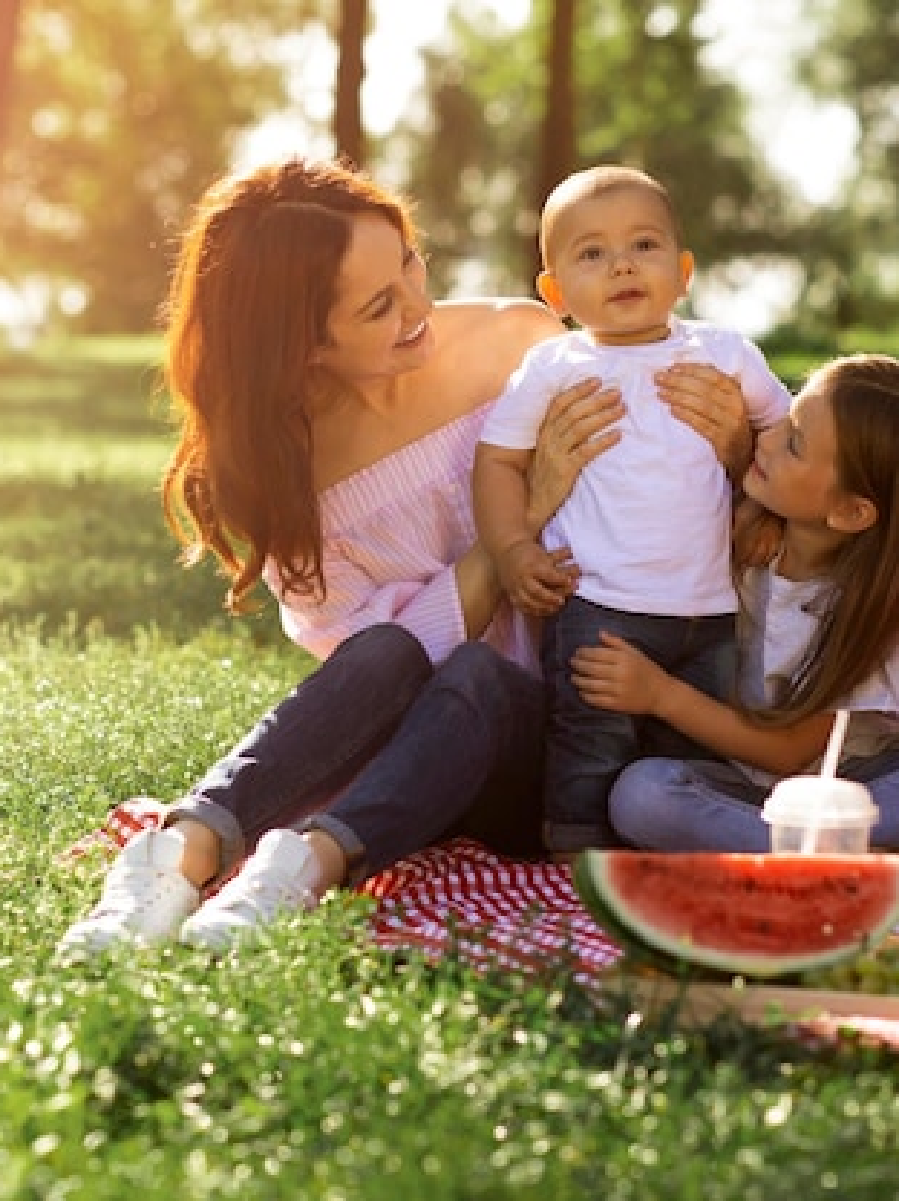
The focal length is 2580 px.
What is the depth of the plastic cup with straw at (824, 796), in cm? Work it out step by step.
Opposite edges: (839, 710), (839, 855)
True size ≈ 24.3 cm
Apparent size = 855 - 710 = 145 px
Depth = focal length * true size / apparent size = 2580 * 24.3 / 145 = 432.4 cm
